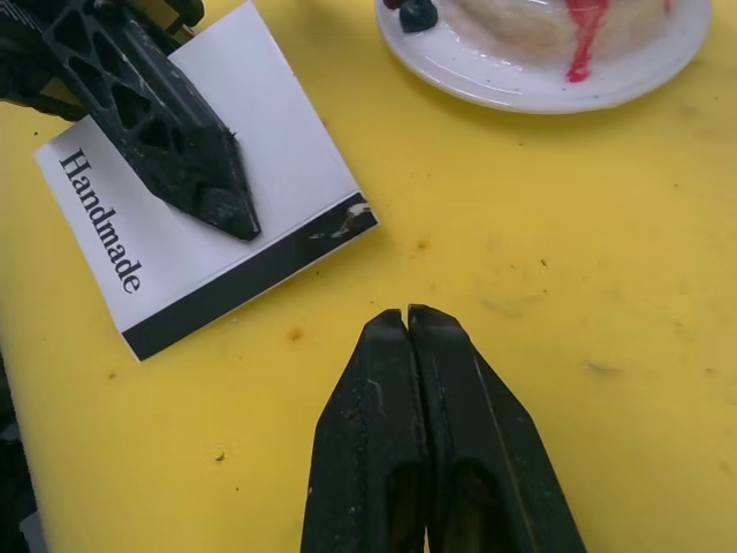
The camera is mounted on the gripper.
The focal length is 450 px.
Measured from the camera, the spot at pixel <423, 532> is 6 cm away.
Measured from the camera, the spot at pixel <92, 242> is 14 cm away.
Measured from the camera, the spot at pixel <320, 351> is 13 cm away.
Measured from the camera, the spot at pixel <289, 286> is 14 cm away.
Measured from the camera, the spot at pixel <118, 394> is 13 cm away.
